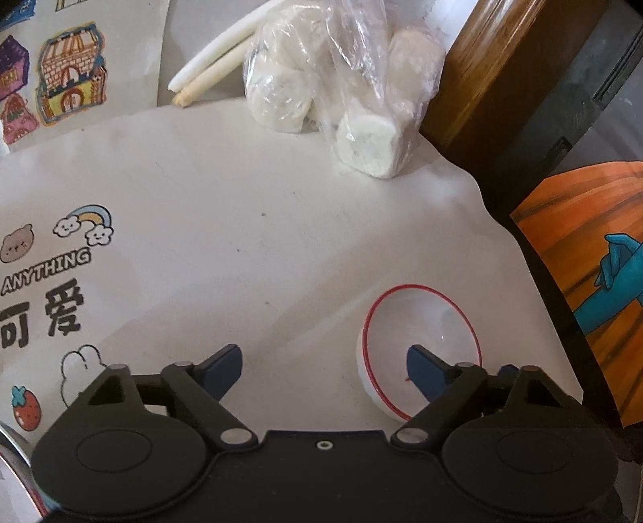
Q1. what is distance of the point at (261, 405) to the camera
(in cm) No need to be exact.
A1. 16cm.

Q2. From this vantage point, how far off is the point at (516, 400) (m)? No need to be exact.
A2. 0.07m.

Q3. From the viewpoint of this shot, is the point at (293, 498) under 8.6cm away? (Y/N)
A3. Y.

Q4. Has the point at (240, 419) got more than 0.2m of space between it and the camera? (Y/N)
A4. N.

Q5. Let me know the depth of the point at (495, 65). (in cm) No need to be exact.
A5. 26cm.

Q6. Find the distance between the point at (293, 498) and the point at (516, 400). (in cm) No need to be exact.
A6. 6cm.

